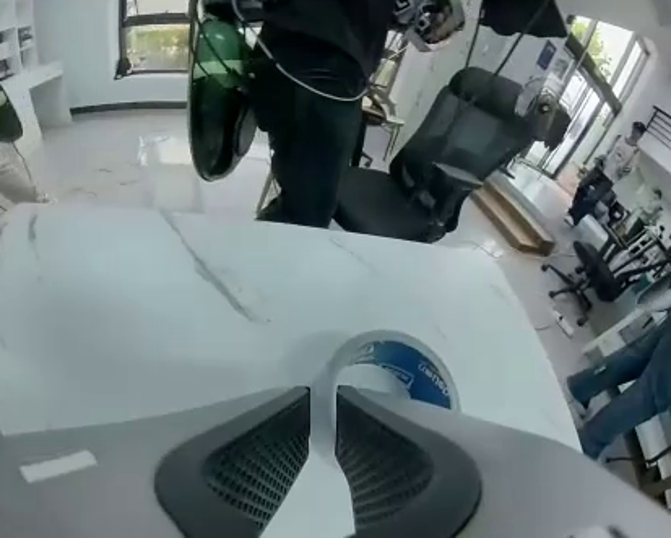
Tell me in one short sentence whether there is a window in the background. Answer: Yes, there is a window at the top left.
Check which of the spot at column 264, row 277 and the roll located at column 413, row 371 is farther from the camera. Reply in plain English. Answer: The spot at column 264, row 277 is more distant.
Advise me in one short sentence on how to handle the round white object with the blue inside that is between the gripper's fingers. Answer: Close the fingers gently on its rim and lift it straight up.
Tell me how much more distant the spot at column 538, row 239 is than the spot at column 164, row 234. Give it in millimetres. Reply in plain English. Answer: The spot at column 538, row 239 is 1856 mm farther back.
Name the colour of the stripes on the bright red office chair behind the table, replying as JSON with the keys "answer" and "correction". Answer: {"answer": null, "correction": "The office chair behind the table is black, not bright red, and no stripes can be seen on it."}
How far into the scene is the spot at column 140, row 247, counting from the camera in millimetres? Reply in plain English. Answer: The spot at column 140, row 247 sits about 197 mm away.
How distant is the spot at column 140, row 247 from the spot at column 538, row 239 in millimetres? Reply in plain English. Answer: ~2912 mm
